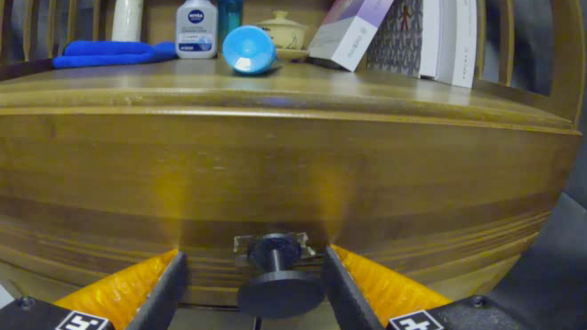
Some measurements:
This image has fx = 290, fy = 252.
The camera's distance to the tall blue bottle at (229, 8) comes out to 0.373 meters.
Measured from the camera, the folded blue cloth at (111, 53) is 0.273 meters away.
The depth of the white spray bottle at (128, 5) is 0.319 meters.
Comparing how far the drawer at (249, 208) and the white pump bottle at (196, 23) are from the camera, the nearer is the drawer.
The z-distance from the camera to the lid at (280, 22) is 0.359 meters.
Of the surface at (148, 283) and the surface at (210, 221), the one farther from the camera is the surface at (210, 221).
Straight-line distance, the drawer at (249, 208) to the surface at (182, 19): 0.381 meters.
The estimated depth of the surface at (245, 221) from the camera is 0.136 meters.
